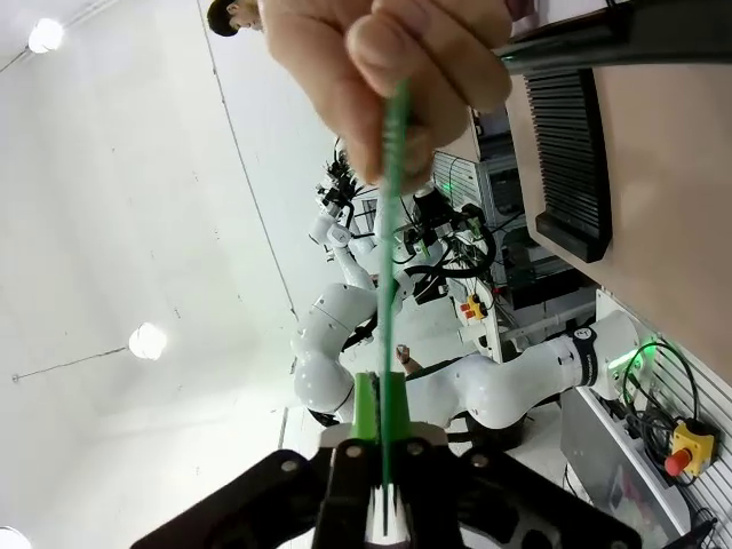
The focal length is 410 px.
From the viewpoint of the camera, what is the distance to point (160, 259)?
4985mm

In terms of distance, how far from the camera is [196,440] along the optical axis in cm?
398.2

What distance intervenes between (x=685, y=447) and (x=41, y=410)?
609.8 cm

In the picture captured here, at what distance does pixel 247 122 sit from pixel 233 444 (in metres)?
3.656

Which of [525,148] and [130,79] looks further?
[130,79]

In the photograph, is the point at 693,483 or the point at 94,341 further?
the point at 94,341

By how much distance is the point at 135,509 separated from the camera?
123.58 inches

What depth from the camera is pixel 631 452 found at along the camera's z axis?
737 mm

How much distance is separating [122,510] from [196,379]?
226.7cm

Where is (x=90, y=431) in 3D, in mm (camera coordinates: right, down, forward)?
(-3777, 2018, 4467)

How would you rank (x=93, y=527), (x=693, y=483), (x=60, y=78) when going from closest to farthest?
1. (x=693, y=483)
2. (x=93, y=527)
3. (x=60, y=78)

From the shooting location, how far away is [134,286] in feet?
16.515

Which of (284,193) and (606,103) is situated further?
(284,193)

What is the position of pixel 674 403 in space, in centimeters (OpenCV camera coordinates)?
(60.0, 23.4, 62.5)

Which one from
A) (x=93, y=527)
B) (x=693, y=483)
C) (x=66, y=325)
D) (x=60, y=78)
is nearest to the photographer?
(x=693, y=483)

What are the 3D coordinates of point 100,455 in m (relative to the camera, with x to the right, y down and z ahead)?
(-3.281, 2.107, 3.983)

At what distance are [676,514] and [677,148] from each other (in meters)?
0.685

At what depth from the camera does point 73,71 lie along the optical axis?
3.774 metres

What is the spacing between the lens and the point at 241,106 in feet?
14.706

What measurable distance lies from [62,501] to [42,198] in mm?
3886

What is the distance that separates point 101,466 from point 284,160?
4366 mm

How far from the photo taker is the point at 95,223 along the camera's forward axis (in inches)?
181.13

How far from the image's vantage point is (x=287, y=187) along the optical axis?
4.981 metres
